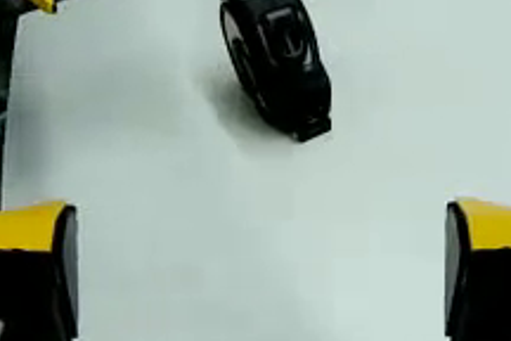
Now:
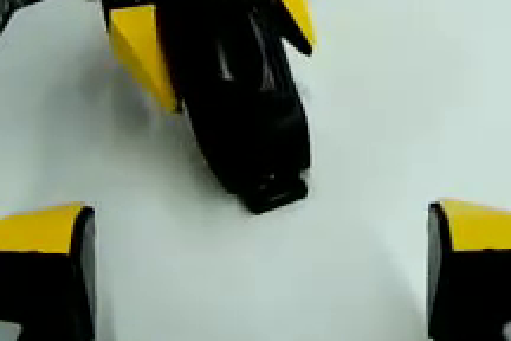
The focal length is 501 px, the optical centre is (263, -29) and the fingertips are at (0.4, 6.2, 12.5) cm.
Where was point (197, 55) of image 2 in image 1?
[257, 55]
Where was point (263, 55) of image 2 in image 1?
[305, 47]
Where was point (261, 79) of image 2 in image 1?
[304, 64]
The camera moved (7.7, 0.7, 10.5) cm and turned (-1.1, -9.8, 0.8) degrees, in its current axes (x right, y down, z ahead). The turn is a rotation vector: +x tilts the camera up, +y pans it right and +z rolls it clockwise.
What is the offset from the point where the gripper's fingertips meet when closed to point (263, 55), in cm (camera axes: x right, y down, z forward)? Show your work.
Match in image 1: (305, 47)
Lens distortion: small
Without the rotation = (305, 47) rotated by (1.1, 9.8, -0.8) degrees = (394, 38)
Parallax in x = 394 - 263 = 131 px
Pixels from centre = 394 - 263 = 131 px
Depth = (focal length × move right - pixels from centre × move ahead) / parallax = (501 × 7.7 - 131 × 10.5) / 131 = (3857.7 - 1375.5) / 131 = 2482.2 / 131 = 18.9 cm
Right of the camera = (x - centre x) × depth / focal length = (263 - 263) × 18.9 / 501 = 0.0 cm
Down from the camera = (y - centre y) × depth / focal length = (55 - (-29)) × 18.9 / 501 = 3.2 cm
Offset = (right, down, depth) - fingertips = (0.0, 3.2, 18.9) - (0.4, 6.2, 12.5) = (-0.4, -3.0, 6.4) cm
Between the fingers? no
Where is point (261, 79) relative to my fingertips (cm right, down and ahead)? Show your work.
Match in image 1: (304, 64)
Lens distortion: small
Without the rotation = (304, 64) rotated by (1.1, 9.8, -0.8) degrees = (393, 55)
Parallax in x = 393 - 261 = 132 px
Pixels from centre = 393 - 263 = 130 px
Depth = (focal length × move right - pixels from centre × move ahead) / parallax = (501 × 7.7 - 130 × 10.5) / 132 = (3857.7 - 1365) / 132 = 2492.7 / 132 = 18.9 cm
Right of the camera = (x - centre x) × depth / focal length = (261 - 263) × 18.9 / 501 = -0.1 cm
Down from the camera = (y - centre y) × depth / focal length = (79 - (-29)) × 18.9 / 501 = 4.1 cm
Offset = (right, down, depth) - fingertips = (-0.1, 4.1, 18.9) - (0.4, 6.2, 12.5) = (-0.5, -2.1, 6.4) cm
Between the fingers? no
